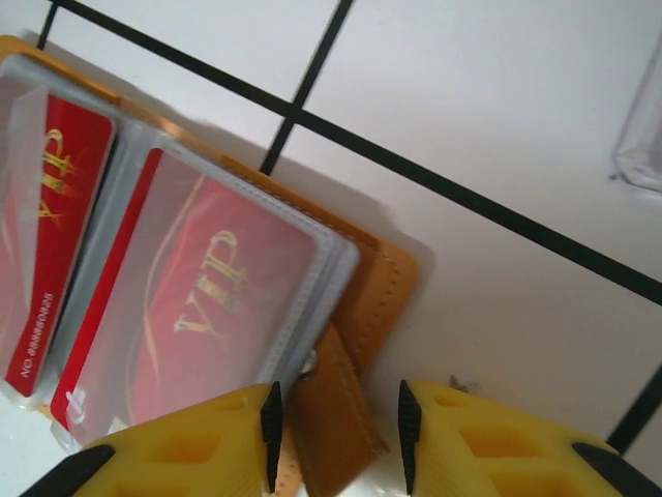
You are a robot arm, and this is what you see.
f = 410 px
Distance from the claw tips to the red credit card at <201, 299> is estimated at 0.042 metres.
Measured at the fingertips, my distance to the orange-tan card holder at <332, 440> is 0.011 metres.
